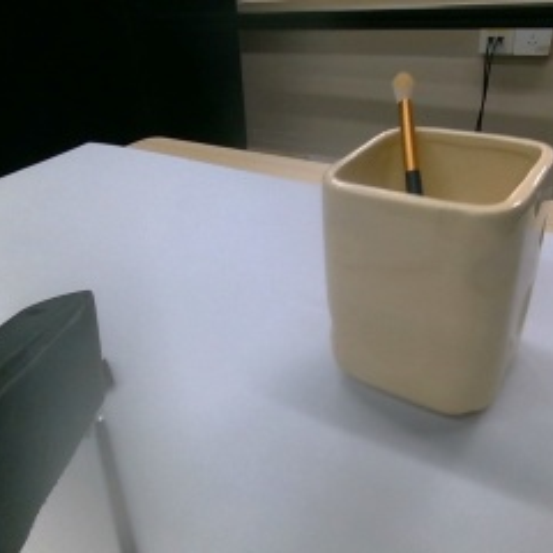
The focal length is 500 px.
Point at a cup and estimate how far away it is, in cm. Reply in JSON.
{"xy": [434, 254], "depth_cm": 18.7}
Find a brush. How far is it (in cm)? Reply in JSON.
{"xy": [402, 81], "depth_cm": 24.5}
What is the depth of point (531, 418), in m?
0.231
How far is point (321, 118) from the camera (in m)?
1.681
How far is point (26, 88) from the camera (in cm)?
94.3
